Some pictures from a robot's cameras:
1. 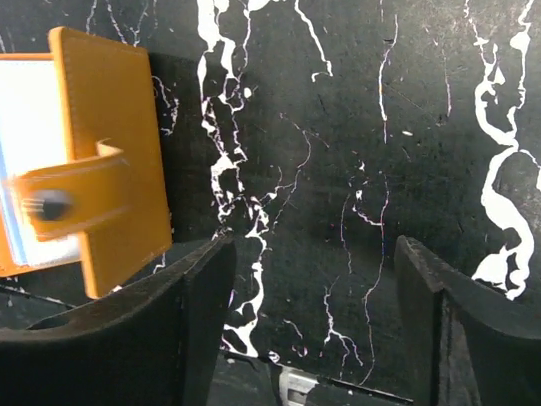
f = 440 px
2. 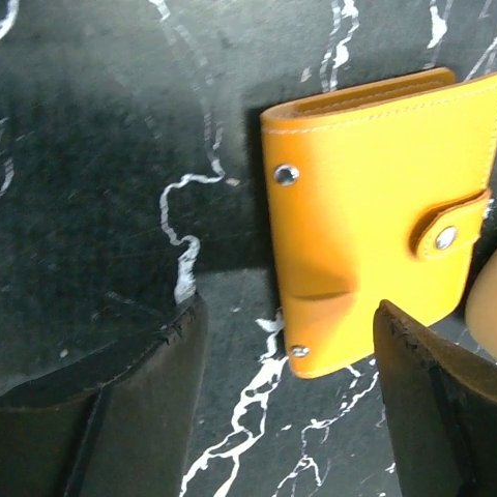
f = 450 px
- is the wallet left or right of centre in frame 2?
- Right
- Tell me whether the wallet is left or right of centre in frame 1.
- Left
